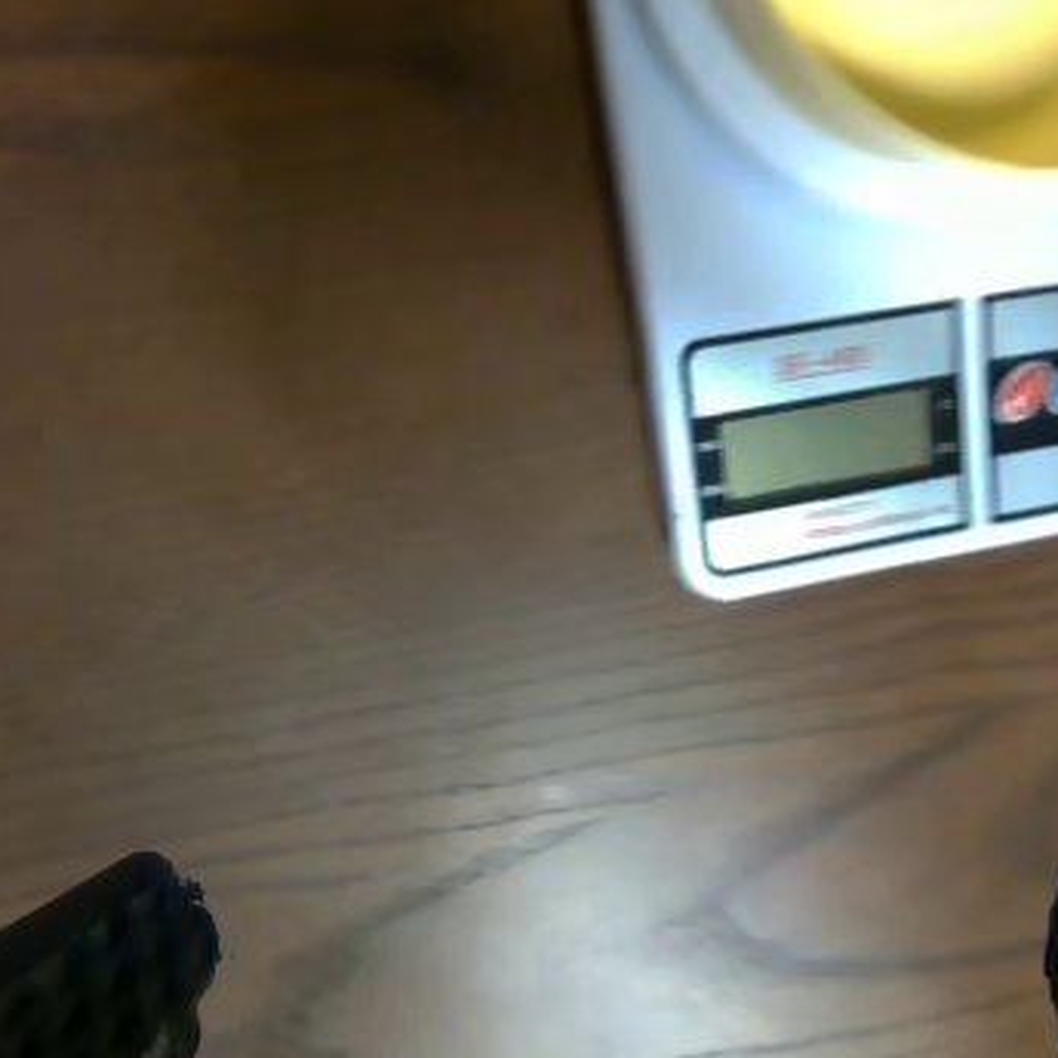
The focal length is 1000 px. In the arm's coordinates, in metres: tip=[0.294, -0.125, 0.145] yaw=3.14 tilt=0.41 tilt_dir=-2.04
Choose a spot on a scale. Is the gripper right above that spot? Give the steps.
Scale: at (933, 432)
Spot straight below the gripper: (509, 635)
Gap right in the picture ≈ 0.100 m
Gap up in the picture ≈ 0.051 m
Picture right, in the arm's axes = (cos(yaw), sin(yaw)) = (cos(3.14), sin(3.14)) = (-1.000, 0.002)
Picture up, in the arm's axes = (-sin(yaw), cos(yaw)) = (-0.002, -1.000)
Move = gap right · picture right + gap up · picture up = 0.100 · (-1.000, 0.002) + 0.051 · (-0.002, -1.000) = (-0.100, -0.051) m
Target = tip + move = (0.294, -0.125) + (-0.100, -0.051) = (0.194, -0.176) m
Length of the move = √((-0.100)² + (-0.051)²) = 0.112 m
Lined up (within 0.02 m)? 0.112 ≥ 0.02, so no
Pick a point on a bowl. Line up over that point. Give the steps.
Bowl: at (1041, 63)
Spot straight below the gripper: (509, 635)
Gap right in the picture ≈ 0.108 m
Gap up in the picture ≈ 0.127 m
Picture right, in the arm's axes = (cos(yaw), sin(yaw)) = (cos(3.14), sin(3.14)) = (-1.000, 0.002)
Picture up, in the arm's axes = (-sin(yaw), cos(yaw)) = (-0.002, -1.000)
Move = gap right · picture right + gap up · picture up = 0.108 · (-1.000, 0.002) + 0.127 · (-0.002, -1.000) = (-0.108, -0.127) m
Target = tip + move = (0.294, -0.125) + (-0.108, -0.127) = (0.186, -0.252) m
Length of the move = √((-0.108)² + (-0.127)²) = 0.167 m
Lined up before moving (within 0.02 m)? 0.167 ≥ 0.02, so no
